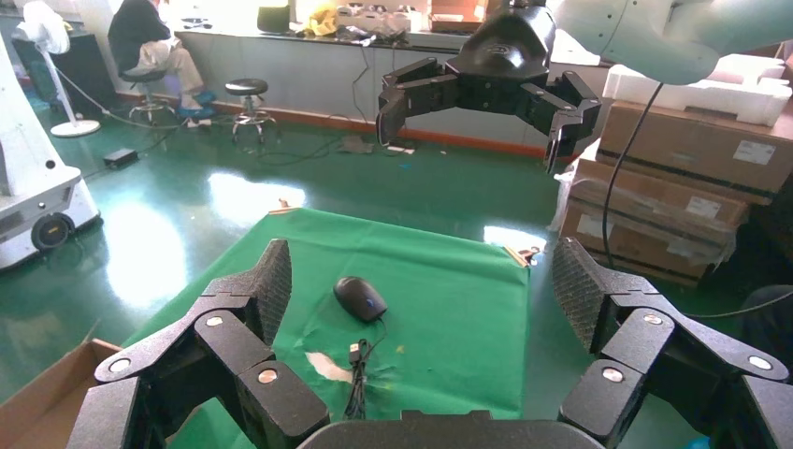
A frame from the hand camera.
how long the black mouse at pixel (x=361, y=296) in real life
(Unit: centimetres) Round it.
10 cm.

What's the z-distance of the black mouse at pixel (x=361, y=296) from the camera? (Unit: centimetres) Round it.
66 cm.

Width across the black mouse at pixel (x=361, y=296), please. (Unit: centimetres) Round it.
6 cm.

